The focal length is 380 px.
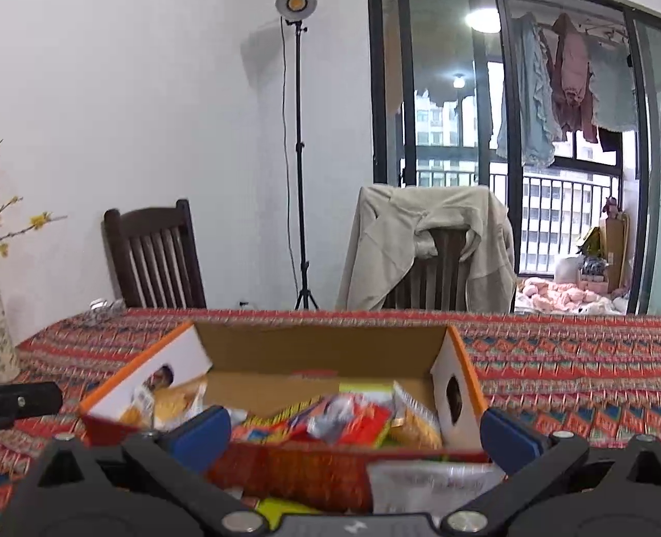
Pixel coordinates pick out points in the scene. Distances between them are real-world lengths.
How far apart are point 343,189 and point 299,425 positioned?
67.24 inches

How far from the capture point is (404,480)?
20.4cm

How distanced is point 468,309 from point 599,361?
0.719 m

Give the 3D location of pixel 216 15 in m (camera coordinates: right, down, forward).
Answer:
(-0.504, -1.113, 1.344)

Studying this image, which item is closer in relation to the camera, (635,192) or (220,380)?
(220,380)

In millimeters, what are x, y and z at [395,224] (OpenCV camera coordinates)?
(201, -139, 1190)

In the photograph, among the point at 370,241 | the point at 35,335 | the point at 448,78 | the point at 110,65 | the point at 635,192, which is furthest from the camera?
the point at 635,192

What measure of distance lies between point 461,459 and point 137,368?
0.317 meters

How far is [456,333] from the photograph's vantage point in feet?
1.263

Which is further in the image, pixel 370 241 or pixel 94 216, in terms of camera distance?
pixel 370 241

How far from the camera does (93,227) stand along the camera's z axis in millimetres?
831

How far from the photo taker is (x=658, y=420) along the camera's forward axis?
0.910ft

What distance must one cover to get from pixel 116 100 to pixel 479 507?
115.2 cm

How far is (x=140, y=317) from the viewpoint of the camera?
71.3 cm

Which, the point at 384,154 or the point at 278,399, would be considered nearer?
the point at 278,399

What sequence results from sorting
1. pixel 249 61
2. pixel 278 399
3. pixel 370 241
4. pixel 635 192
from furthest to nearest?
1. pixel 635 192
2. pixel 249 61
3. pixel 370 241
4. pixel 278 399

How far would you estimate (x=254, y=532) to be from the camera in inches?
1.95

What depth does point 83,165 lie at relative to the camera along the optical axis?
779mm

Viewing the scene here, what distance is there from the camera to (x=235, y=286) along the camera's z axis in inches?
65.47

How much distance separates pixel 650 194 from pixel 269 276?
2.333 m

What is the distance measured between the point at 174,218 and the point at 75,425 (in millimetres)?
917

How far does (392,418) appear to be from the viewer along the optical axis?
283 millimetres

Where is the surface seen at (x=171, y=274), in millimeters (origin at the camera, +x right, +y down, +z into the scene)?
(-495, 8, 1126)
